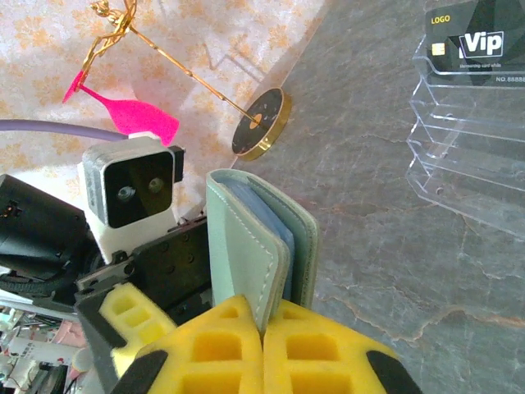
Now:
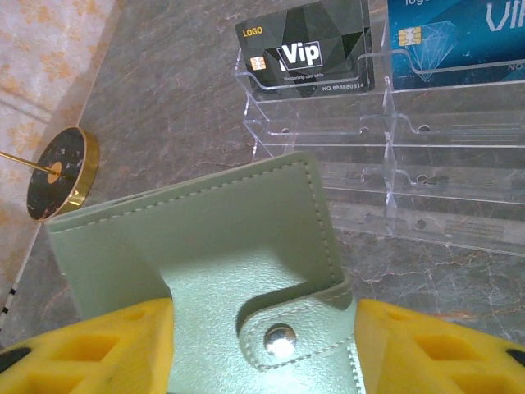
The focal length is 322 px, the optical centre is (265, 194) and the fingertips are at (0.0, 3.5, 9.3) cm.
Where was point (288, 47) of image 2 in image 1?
[471, 35]
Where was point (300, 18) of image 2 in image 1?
[490, 8]
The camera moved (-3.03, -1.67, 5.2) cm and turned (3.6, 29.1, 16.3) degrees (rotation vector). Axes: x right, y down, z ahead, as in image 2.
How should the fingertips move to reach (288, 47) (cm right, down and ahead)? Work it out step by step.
Match in image 1: (471, 35)
Lens distortion: small
With the camera's turn undone = (471, 35) rotated by (-3.6, -29.1, -16.3) degrees = (244, 56)
Disparity in x = 244 - 288 = -44 px
Pixels from centre = 244 - 265 = -21 px
Depth = (focal length * move right - pixels from centre * move ahead) / disparity = (322 * (-3.03) - (-21) * 5.2) / (-44) = (-975.66 - (-109.2)) / (-44) = -866.46 / (-44) = 19.7 cm
Right of the camera = (x - centre x) * depth / focal length = (288 - 265) * 19.7 / 322 = 1.4 cm
Down from the camera = (y - centre y) * depth / focal length = (47 - 194) * 19.7 / 322 = -9.0 cm
Offset = (right, down, depth) - fingertips = (1.4, -9.0, 19.7) - (0.0, 3.5, 9.3) = (1.4, -12.5, 10.4) cm
If I closed now, would that point be between the fingertips? no
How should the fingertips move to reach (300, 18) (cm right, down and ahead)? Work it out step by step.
Match in image 1: (490, 8)
Lens distortion: small
With the camera's turn undone = (490, 8) rotated by (-3.6, -29.1, -16.3) degrees = (251, 34)
Disparity in x = 251 - 300 = -49 px
Pixels from centre = 251 - 265 = -14 px
Depth = (focal length * move right - pixels from centre * move ahead) / disparity = (322 * (-3.03) - (-14) * 5.2) / (-49) = (-975.66 - (-72.8)) / (-49) = -902.86 / (-49) = 18.4 cm
Right of the camera = (x - centre x) * depth / focal length = (300 - 265) * 18.4 / 322 = 2.0 cm
Down from the camera = (y - centre y) * depth / focal length = (18 - 194) * 18.4 / 322 = -10.1 cm
Offset = (right, down, depth) - fingertips = (2.0, -10.1, 18.4) - (0.0, 3.5, 9.3) = (2.0, -13.6, 9.1) cm
If I closed now, would that point be between the fingertips? no
